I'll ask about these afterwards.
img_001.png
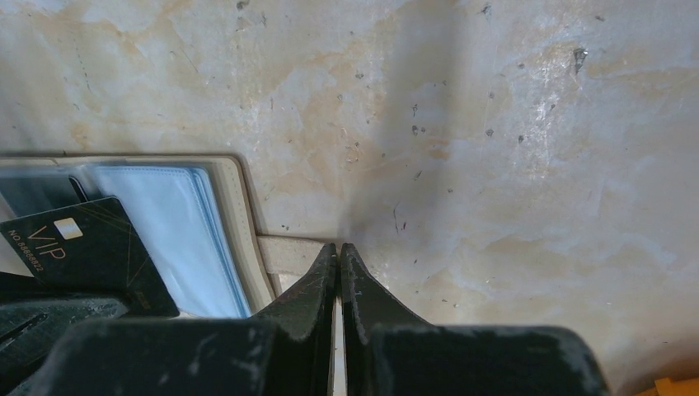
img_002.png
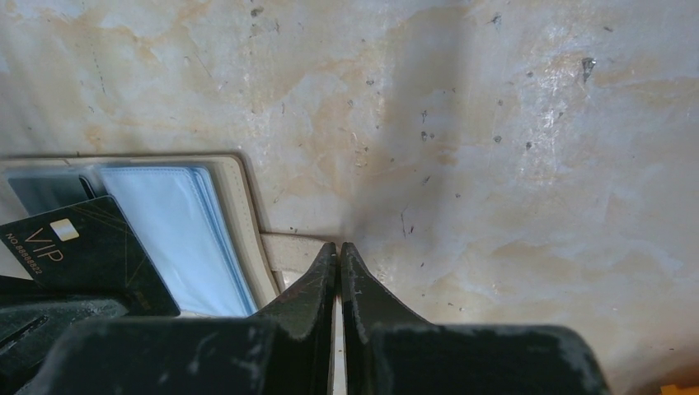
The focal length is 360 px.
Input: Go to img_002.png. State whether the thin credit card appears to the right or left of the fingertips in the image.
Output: Left
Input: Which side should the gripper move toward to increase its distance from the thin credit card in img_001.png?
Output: Right
